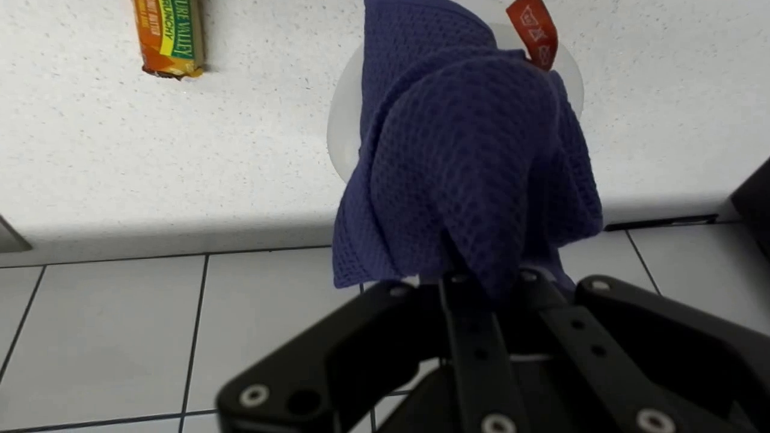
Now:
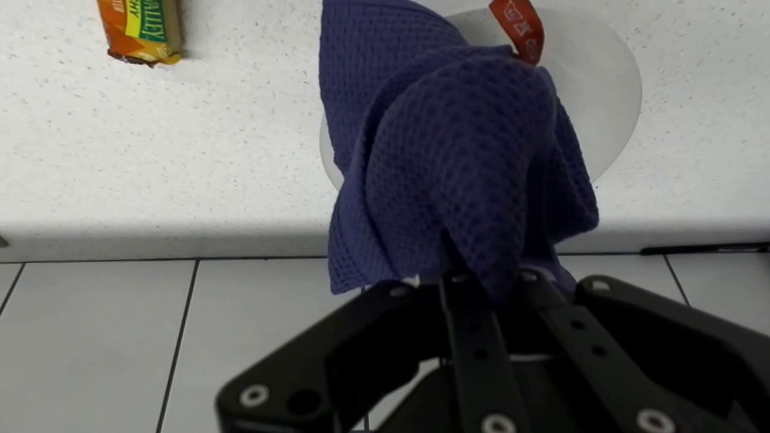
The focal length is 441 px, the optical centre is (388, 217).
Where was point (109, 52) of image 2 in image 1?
[144, 68]
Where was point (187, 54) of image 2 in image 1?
[207, 68]
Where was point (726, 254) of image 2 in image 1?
[680, 227]
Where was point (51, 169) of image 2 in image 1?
[79, 175]
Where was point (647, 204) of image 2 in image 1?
[606, 184]
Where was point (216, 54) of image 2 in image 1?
[231, 67]
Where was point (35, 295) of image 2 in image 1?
[59, 293]
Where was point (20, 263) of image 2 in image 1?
[42, 266]
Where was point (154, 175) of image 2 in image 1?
[171, 176]
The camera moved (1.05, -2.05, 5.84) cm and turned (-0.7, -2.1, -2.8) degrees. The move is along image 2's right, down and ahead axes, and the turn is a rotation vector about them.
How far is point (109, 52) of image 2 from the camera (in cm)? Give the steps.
Same point in image 1: (144, 68)
Lens distortion: small
Without the rotation = (144, 68) rotated by (0.7, 2.1, 2.8) degrees = (171, 54)
Shift in x = 171 − 109 = 62 px
Pixels from centre = 171 − 388 = -217 px
Depth = (focal length × move right − pixels from centre × move ahead) / shift = (441 × 1.05 − (-217) × 5.84) / 62 = (463.05 − (-1267.28)) / 62 = 1730.33 / 62 = 27.9 cm
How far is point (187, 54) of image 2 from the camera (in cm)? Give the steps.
Same point in image 1: (207, 68)
Lens distortion: small
Without the rotation = (207, 68) rotated by (0.7, 2.1, 2.8) degrees = (232, 56)
Shift in x = 232 − 187 = 45 px
Pixels from centre = 232 − 388 = -156 px
Depth = (focal length × move right − pixels from centre × move ahead) / shift = (441 × 1.05 − (-156) × 5.84) / 45 = (463.05 − (-911.04)) / 45 = 1374.09 / 45 = 30.5 cm
